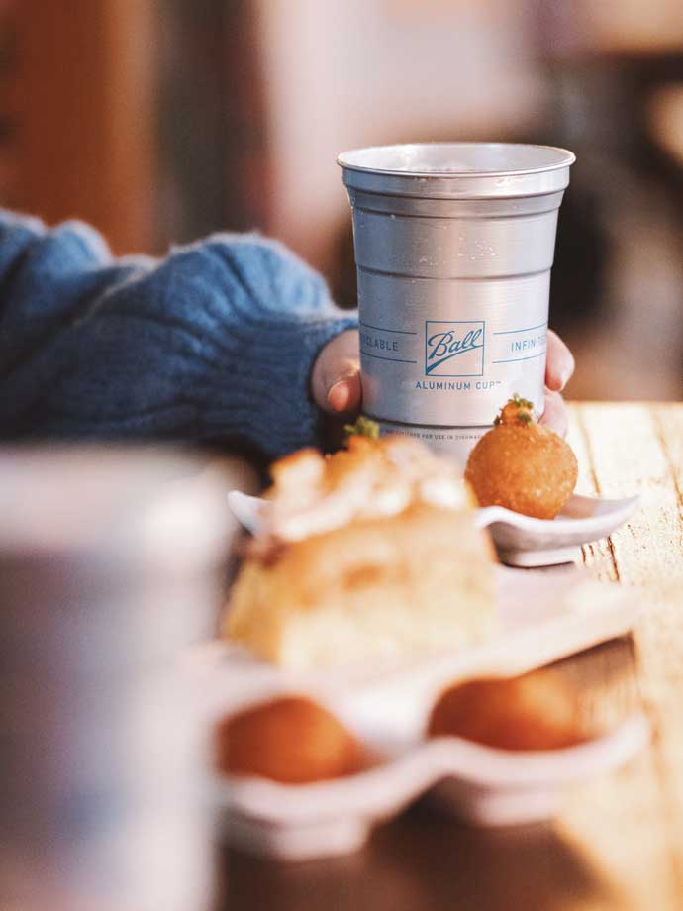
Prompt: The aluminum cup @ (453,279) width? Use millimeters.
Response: 76 millimeters

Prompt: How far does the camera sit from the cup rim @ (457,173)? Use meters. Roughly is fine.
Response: 0.69 meters

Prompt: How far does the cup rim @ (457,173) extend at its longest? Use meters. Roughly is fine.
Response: 0.10 meters

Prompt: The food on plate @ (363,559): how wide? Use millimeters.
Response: 82 millimeters

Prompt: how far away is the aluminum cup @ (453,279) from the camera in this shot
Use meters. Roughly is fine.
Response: 0.71 meters

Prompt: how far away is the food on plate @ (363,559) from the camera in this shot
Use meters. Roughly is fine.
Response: 0.57 meters

